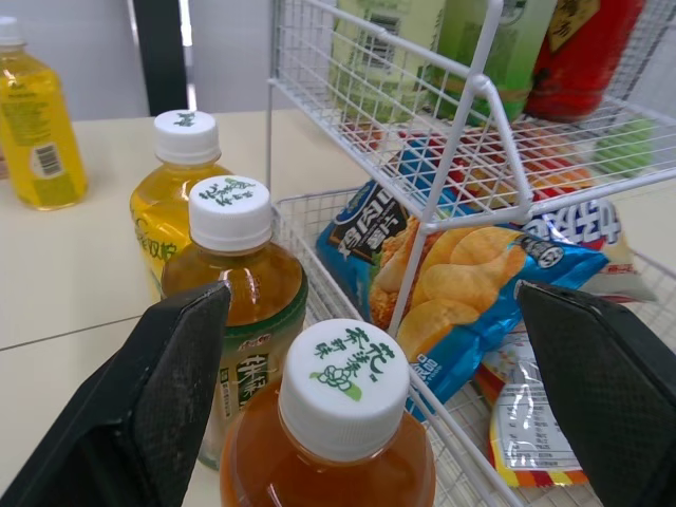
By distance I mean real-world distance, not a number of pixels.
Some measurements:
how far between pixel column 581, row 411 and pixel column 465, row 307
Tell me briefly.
Around 0.151 m, point to point.
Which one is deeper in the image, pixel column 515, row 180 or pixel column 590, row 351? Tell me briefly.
pixel column 515, row 180
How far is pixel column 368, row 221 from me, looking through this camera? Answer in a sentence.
Pixel column 368, row 221 sits about 0.289 m away.
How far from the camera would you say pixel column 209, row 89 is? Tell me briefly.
Roughly 0.778 m from the viewpoint.
